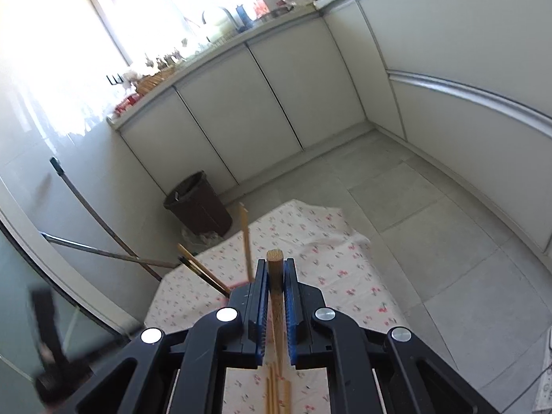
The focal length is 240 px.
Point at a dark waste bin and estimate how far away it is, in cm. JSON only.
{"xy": [193, 201], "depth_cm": 104.5}
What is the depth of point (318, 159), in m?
1.329
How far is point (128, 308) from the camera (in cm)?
70.3
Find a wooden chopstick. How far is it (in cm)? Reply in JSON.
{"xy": [202, 268], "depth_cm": 37.5}
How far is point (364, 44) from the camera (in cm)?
75.7
